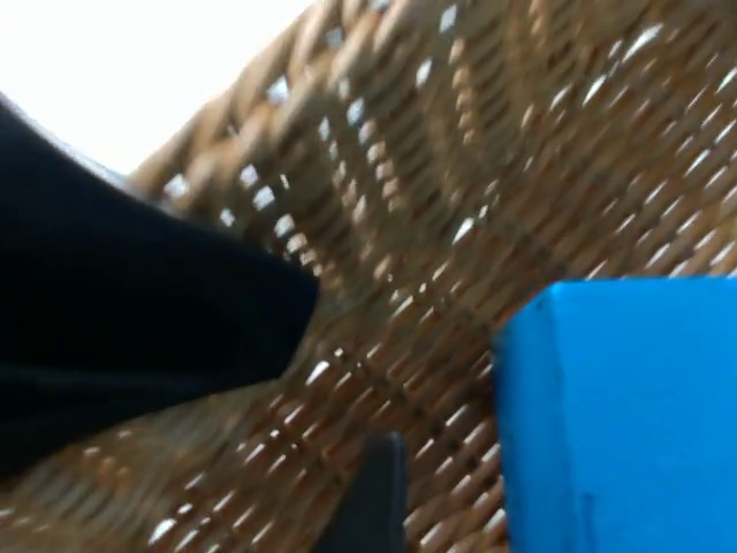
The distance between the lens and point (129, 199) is 8.2 centimetres.
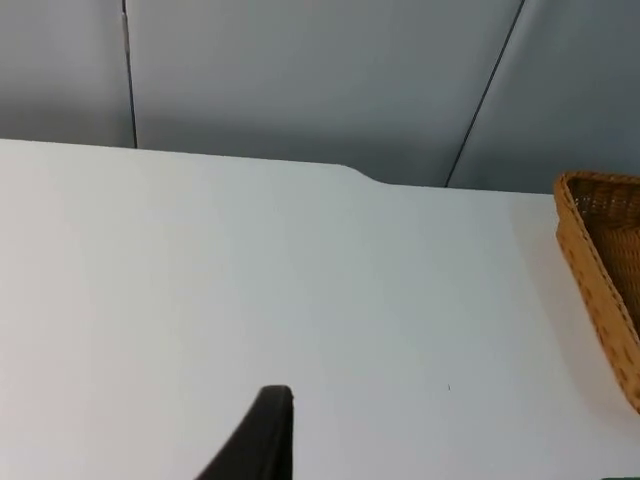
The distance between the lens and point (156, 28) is 65.1 centimetres.
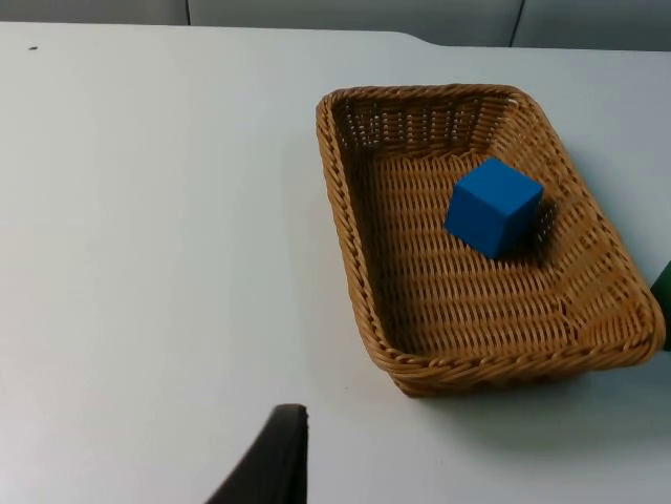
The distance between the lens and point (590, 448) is 43.2 centimetres.
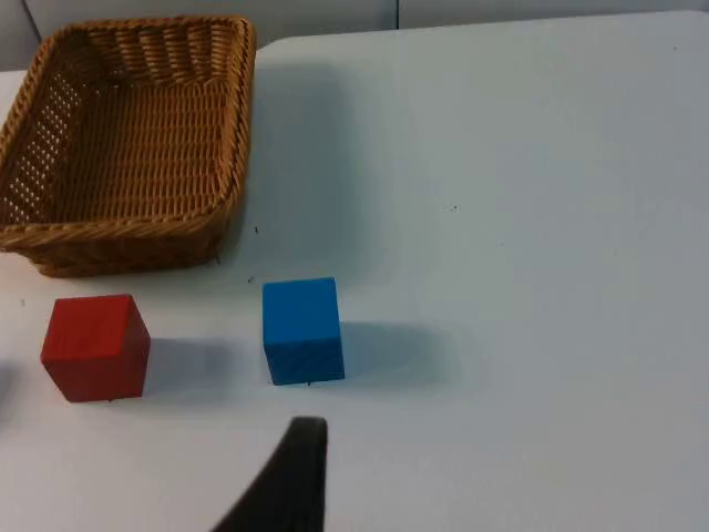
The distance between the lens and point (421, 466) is 41.4 centimetres.
